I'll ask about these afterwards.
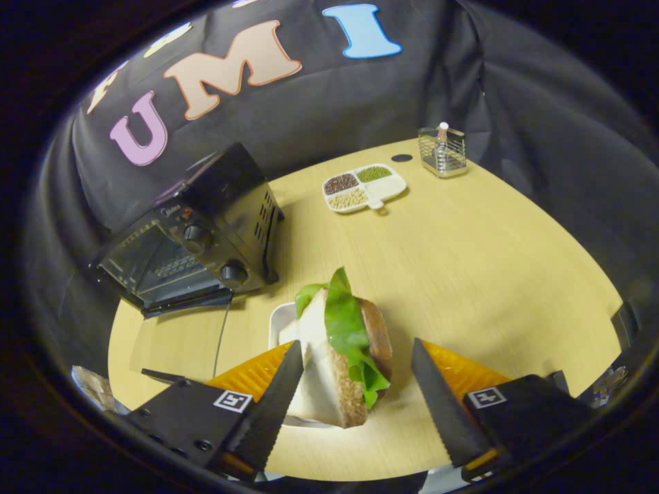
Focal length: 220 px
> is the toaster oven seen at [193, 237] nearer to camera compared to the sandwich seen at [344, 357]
No
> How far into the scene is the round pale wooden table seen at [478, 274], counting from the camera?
0.230 m
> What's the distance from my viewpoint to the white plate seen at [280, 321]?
0.232 m
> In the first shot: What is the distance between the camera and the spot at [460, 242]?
0.269 m
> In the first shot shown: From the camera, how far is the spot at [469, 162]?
0.398 m
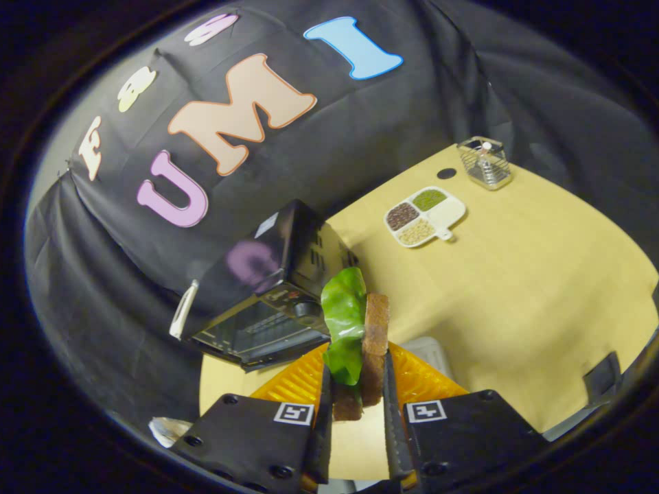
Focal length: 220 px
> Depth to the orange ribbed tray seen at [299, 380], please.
0.090 m
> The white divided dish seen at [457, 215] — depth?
0.371 m
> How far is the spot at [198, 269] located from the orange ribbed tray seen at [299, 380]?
0.946 m
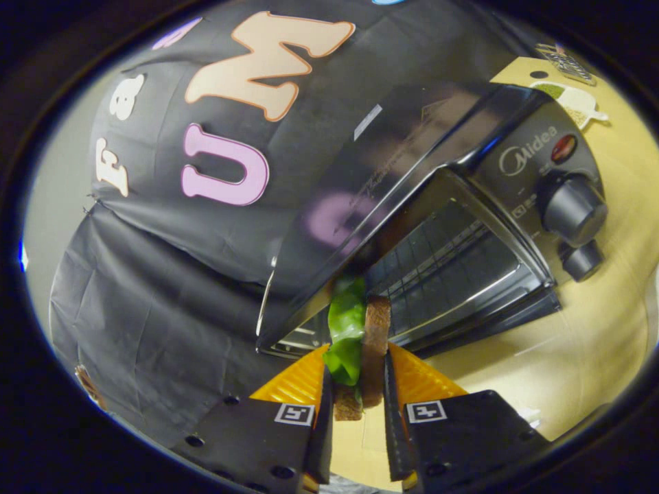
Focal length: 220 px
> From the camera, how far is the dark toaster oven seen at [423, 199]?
0.082 m
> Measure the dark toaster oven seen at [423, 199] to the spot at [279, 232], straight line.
0.718 m
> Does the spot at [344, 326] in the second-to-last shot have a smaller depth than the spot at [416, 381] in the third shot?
No
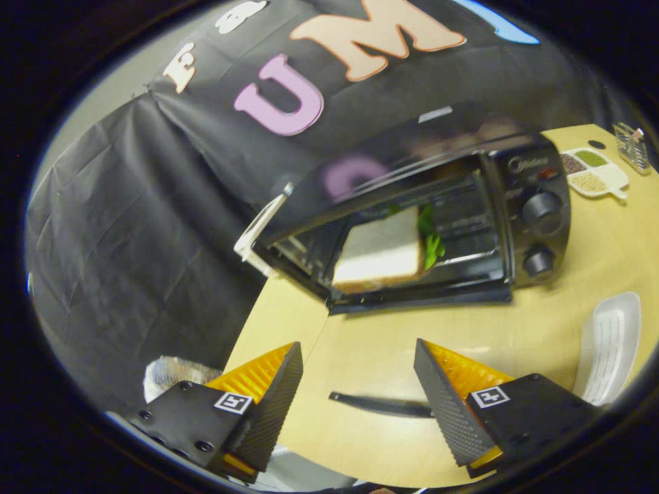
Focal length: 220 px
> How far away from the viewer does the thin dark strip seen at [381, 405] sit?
0.210 m
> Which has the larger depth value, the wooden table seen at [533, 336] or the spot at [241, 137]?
The spot at [241, 137]
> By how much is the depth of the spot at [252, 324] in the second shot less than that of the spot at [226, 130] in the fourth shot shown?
0.184 m
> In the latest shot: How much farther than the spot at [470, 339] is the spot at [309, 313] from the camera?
0.228 m
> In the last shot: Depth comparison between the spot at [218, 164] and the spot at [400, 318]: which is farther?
The spot at [218, 164]
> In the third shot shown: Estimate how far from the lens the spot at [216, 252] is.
0.843 m
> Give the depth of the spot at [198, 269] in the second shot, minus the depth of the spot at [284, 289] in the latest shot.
0.304 m
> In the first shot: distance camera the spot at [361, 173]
0.456 m
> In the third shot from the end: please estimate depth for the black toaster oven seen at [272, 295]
0.242 m
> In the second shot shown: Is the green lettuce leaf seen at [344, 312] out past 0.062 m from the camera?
Yes
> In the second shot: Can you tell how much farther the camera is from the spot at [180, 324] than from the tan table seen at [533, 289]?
0.325 m
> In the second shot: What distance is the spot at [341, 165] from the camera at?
0.612 m
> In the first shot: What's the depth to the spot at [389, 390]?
0.176 m
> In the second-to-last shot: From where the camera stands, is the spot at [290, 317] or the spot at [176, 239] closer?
The spot at [290, 317]
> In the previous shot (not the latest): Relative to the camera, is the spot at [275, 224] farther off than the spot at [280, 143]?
Yes
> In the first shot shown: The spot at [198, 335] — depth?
0.294 m
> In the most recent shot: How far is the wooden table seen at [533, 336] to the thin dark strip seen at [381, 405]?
0.208 m
